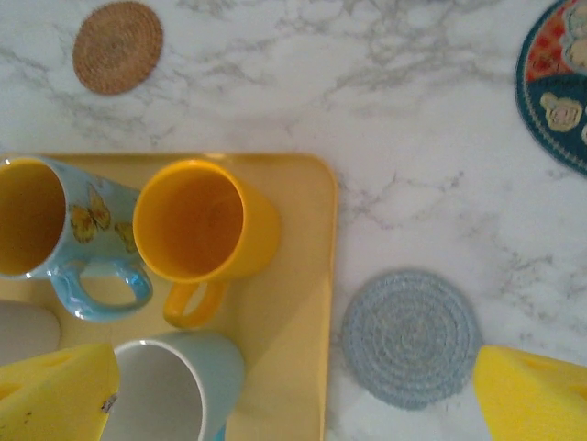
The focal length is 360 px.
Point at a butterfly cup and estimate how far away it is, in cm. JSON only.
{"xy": [53, 213], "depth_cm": 30.8}
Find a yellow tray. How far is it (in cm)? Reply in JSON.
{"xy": [273, 312], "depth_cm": 31.0}
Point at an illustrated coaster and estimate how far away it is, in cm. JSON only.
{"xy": [551, 71], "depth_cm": 29.2}
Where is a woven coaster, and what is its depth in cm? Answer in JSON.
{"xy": [119, 41], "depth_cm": 38.2}
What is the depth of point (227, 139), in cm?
34.6
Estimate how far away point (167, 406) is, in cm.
27.6
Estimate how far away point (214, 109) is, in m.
0.352
